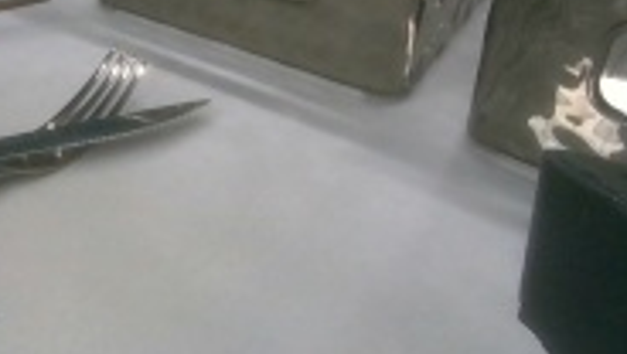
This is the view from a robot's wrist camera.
**Question:** Distance from camera: which is greater, the spot at (502, 325) or the spot at (393, 192)?
**Answer:** spot at (393, 192)

**Question:** What depth would a depth sensor at the camera report for the spot at (117, 83) (mm)? A rough figure will do.
**Answer:** 282

**Question:** Distance of the spot at (15, 188) from the lens (mm)? A rough figure will do.
**Answer:** 241

**Question:** What's the range from the camera to the spot at (76, 114) (mm)? A rough figure will do.
**Answer:** 265

**Question:** What's the distance to the spot at (247, 131) from the camera position (mm)? A rough figure will do.
**Answer:** 264

**Question:** How far from the camera would you say the spot at (383, 236) is (mm)? A rough figure will do.
**Answer:** 233

